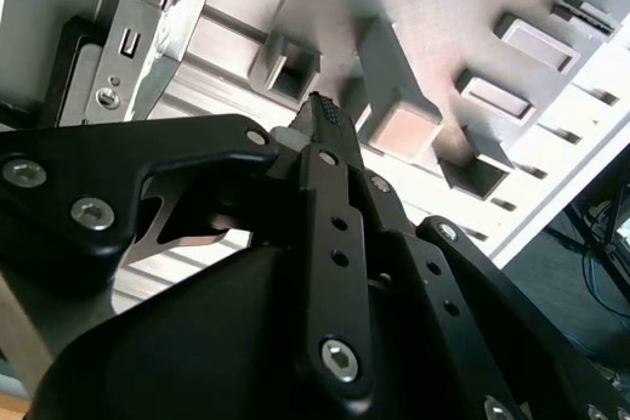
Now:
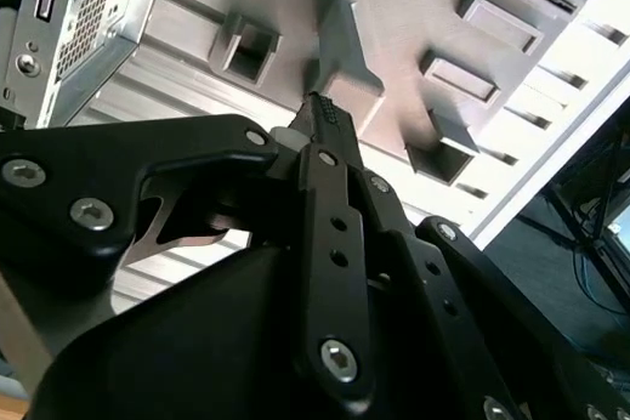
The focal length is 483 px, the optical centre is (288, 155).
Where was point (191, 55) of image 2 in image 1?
[230, 72]
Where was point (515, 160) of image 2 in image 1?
[544, 174]
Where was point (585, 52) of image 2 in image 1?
[618, 70]
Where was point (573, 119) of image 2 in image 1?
[604, 135]
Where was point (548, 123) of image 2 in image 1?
[578, 138]
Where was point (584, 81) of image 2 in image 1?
[615, 98]
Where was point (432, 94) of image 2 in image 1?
[467, 111]
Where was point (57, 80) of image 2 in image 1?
[132, 110]
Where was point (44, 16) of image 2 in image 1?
[128, 52]
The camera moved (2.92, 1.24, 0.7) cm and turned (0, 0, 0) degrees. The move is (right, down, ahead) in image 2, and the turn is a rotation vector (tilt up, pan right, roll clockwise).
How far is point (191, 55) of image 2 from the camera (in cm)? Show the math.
Match in image 1: (230, 72)
Lens distortion: small
With the camera's turn undone = (230, 72) rotated by (0, 0, 0) degrees = (230, 72)
Disparity in x = 230 - 191 = 39 px
Pixels from centre = 230 - 288 = -58 px
Depth = (focal length * move right - pixels from centre * move ahead) / disparity = (483 * 2.92 - (-58) * 0.7) / 39 = (1410.36 - (-40.6)) / 39 = 1450.96 / 39 = 37.2 cm
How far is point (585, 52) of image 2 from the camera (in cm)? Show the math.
Match in image 1: (618, 70)
Lens distortion: small
With the camera's turn undone = (618, 70) rotated by (0, 0, 0) degrees = (618, 70)
Disparity in x = 618 - 585 = 33 px
Pixels from centre = 618 - 288 = 330 px
Depth = (focal length * move right - pixels from centre * move ahead) / disparity = (483 * 2.92 - 330 * 0.7) / 33 = (1410.36 - 231) / 33 = 1179.36 / 33 = 35.7 cm
